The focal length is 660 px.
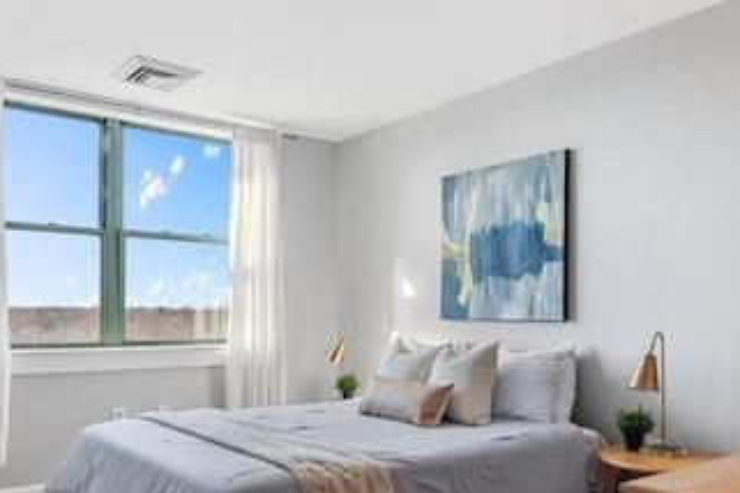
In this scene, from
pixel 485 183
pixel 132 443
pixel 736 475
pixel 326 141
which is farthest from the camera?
pixel 326 141

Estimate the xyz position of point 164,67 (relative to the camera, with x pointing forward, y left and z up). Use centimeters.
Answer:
(371, 114, 97)

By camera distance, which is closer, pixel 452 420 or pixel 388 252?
pixel 452 420

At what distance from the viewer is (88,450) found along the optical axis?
281cm

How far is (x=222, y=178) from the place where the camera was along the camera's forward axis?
4864 mm

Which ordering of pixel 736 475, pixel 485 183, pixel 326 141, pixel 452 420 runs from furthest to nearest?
pixel 326 141, pixel 485 183, pixel 452 420, pixel 736 475

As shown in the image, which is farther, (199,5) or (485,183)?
(485,183)

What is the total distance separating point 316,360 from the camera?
16.7 feet

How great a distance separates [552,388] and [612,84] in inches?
62.5

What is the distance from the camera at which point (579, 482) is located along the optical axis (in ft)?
9.77

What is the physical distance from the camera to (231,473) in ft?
7.00

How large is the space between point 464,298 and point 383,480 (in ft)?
6.49

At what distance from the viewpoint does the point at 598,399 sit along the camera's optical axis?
3.47 metres

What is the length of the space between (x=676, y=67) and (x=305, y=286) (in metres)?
2.87

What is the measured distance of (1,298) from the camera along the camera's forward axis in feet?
11.9

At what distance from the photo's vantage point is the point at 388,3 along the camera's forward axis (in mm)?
3104

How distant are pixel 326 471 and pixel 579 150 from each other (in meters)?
2.33

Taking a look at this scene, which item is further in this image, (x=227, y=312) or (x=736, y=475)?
(x=227, y=312)

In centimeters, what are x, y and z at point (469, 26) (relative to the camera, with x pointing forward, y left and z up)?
(337, -46, 104)

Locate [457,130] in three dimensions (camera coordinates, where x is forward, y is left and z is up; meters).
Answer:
(4.40, -0.55, 0.72)

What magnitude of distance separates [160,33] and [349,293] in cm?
248

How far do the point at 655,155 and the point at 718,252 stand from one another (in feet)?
1.88

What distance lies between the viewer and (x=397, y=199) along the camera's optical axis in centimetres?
482
